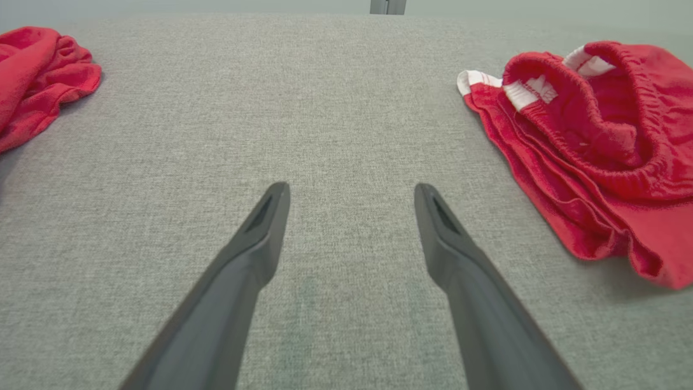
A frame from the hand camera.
Give me the direct distance from the spot at pixel x=33, y=70 to the spot at pixel x=492, y=229. Use inches. 11.6 in
In three-dimensional space, how far apart are the spot at pixel x=505, y=305 and the spot at pixel x=202, y=242? Use inches. 5.2 in
how much further is the spot at pixel x=295, y=167 than the spot at pixel x=63, y=343 from the cam
Use inches. 2.3 in
Tell me the distance from the viewpoint to the spot at pixel x=202, y=242. Use inches. 5.8 in
Guess how far the spot at pixel x=33, y=70 is from the lens. Use inches. 7.2 in
Could you check which is nearer to the camera, the spot at pixel x=353, y=308 or the spot at pixel x=505, y=305? the spot at pixel x=505, y=305
Can you estimate how far the spot at pixel x=63, y=343 is from the spot at pixel x=295, y=167? Use inches. 5.0 in
Check whether the distance from the camera to the spot at pixel x=492, y=229 exceeds 3 in. Yes or no? yes
